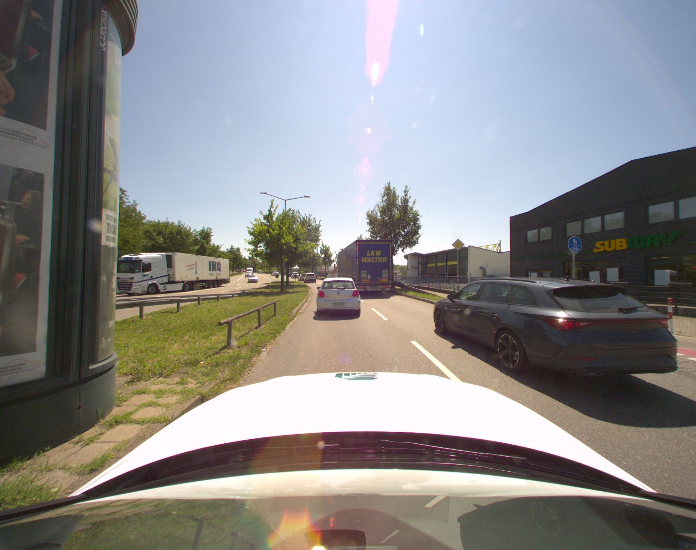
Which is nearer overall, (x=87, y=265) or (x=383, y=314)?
(x=87, y=265)

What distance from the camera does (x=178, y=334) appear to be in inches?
259

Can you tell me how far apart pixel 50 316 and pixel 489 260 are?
135ft

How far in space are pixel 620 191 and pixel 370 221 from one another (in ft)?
56.3

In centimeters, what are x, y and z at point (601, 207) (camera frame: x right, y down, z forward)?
(1615, -421, 1692)

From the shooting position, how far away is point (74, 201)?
2272 mm

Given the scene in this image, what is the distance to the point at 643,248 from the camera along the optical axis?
14.8 m

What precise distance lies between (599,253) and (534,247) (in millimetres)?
4876

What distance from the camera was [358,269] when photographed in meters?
18.5

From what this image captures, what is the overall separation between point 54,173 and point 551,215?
2580 centimetres

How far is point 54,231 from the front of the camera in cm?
214

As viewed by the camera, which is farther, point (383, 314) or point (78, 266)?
point (383, 314)

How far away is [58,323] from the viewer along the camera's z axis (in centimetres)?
215

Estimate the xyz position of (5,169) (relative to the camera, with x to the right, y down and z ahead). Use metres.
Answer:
(-2.60, -0.77, 1.95)

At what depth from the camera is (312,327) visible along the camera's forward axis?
756 cm

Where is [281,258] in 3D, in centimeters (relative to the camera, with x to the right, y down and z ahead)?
(-602, -125, 2193)

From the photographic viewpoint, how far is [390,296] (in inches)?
695

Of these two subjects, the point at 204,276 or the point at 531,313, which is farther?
the point at 204,276

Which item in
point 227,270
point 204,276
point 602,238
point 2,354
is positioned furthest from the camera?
point 227,270

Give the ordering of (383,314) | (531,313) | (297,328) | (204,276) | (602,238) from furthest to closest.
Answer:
1. (204,276)
2. (602,238)
3. (383,314)
4. (297,328)
5. (531,313)

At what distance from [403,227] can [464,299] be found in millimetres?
18415

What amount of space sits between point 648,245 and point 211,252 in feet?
154

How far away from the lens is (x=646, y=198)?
1477 cm
